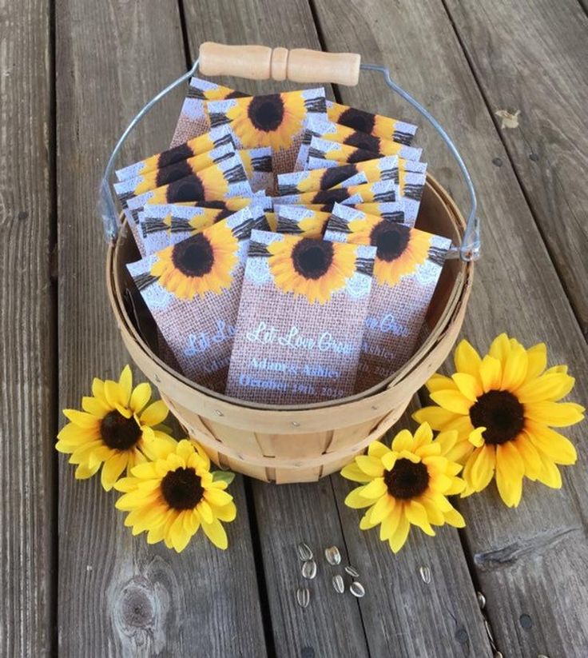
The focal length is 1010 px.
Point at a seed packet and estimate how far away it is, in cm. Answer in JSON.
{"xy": [391, 287], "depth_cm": 61.7}
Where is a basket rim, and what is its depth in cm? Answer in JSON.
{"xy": [352, 400], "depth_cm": 56.4}
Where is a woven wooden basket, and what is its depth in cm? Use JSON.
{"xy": [298, 425], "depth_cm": 56.5}
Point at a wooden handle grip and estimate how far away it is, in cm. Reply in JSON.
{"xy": [280, 64], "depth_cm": 59.8}
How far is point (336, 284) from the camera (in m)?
0.599
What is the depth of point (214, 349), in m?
0.629
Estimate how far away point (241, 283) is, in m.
0.617
